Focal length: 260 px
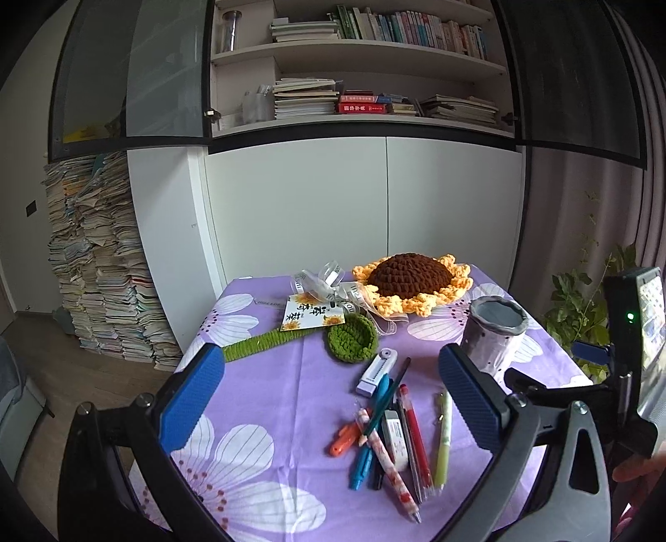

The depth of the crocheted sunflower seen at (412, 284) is 36.4 cm.
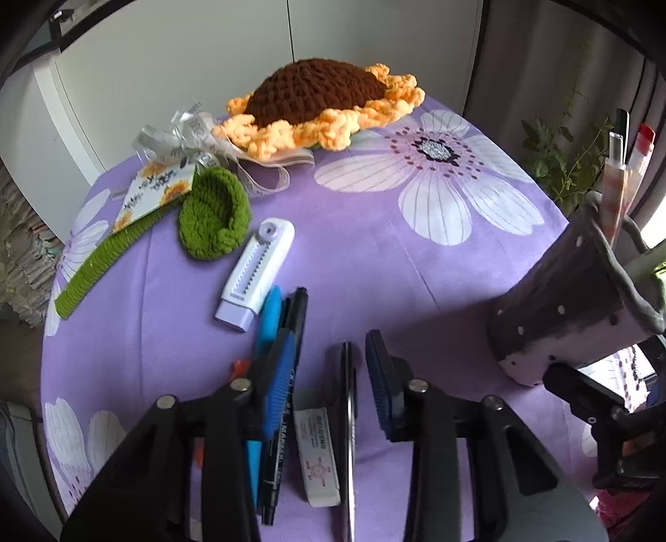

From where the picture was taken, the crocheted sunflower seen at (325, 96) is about 16.7 cm away.
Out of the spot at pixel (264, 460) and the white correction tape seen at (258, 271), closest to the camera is the spot at pixel (264, 460).
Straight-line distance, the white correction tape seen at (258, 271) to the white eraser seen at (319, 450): 10.4 cm.
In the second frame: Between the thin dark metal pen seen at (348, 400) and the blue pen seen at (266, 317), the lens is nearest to the thin dark metal pen.
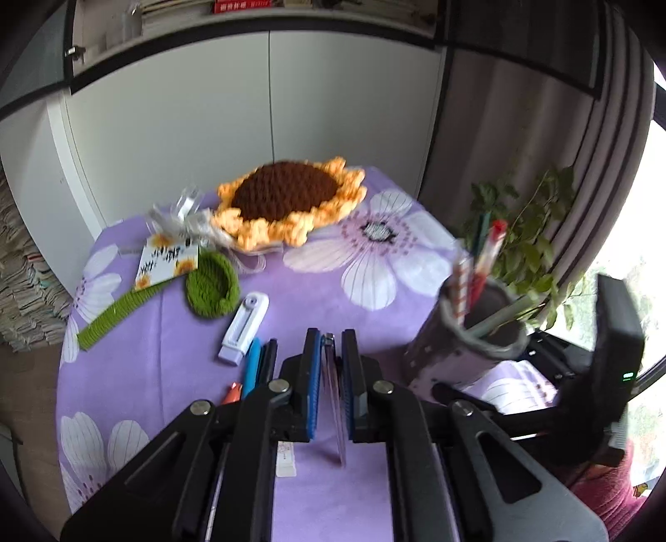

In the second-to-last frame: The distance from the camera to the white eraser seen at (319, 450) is 9.9 cm.
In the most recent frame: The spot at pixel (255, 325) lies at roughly 22.9 cm from the camera.
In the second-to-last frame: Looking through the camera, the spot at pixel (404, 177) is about 21.1 cm away.
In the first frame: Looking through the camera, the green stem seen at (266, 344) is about 34.0 cm away.
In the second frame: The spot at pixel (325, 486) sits 9.0 cm from the camera.
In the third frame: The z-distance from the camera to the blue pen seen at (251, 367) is 20.1 cm.
